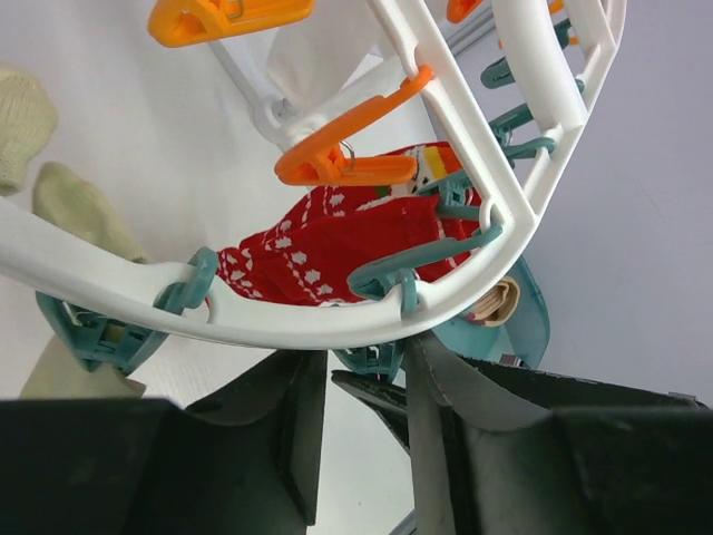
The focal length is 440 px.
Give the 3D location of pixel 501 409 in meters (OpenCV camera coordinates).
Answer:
(0.023, 0.023, 0.071)

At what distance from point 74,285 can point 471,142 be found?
0.419ft

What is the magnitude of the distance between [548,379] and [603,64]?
0.584 ft

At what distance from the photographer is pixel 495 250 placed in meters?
0.154

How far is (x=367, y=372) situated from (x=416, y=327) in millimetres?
47

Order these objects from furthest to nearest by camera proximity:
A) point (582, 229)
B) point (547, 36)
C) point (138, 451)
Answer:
point (582, 229) > point (547, 36) > point (138, 451)

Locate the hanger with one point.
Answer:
[279, 318]

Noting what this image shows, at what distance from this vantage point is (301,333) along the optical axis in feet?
0.359

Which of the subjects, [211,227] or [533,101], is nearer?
[533,101]

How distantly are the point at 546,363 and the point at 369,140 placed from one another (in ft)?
1.779

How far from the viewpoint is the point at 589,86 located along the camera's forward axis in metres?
0.225

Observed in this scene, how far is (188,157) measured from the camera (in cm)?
47.3

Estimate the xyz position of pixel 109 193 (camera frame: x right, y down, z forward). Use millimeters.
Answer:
(-236, -70, 404)

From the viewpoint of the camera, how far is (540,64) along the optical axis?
193 millimetres

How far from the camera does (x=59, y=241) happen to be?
8.8 cm

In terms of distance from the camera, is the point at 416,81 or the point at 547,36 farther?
the point at 547,36

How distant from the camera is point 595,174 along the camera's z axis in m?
0.736

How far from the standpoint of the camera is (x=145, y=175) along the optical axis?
0.433m
